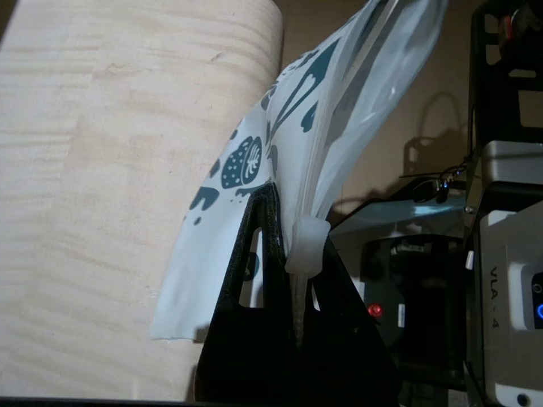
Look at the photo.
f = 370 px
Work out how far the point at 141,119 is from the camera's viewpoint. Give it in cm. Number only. 24.6
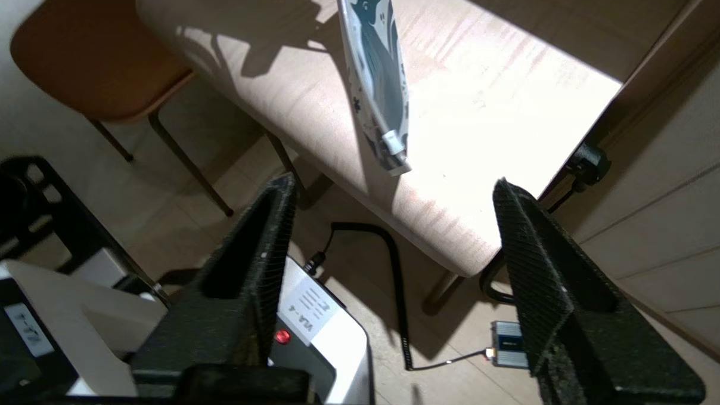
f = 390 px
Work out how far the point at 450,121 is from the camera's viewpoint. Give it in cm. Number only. 32.9
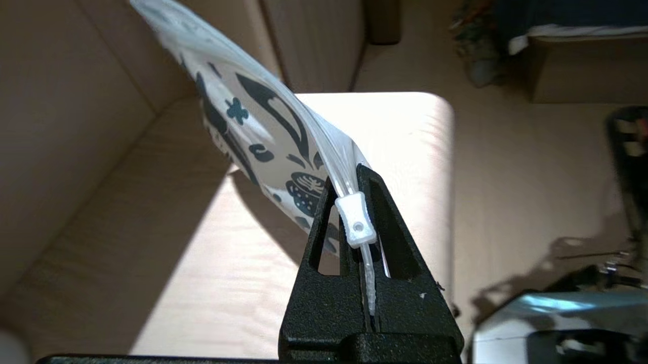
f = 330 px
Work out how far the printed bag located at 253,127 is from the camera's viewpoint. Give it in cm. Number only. 16.1
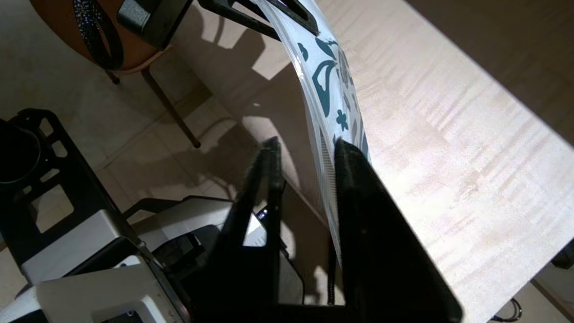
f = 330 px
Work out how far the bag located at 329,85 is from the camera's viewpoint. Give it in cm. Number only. 18.0
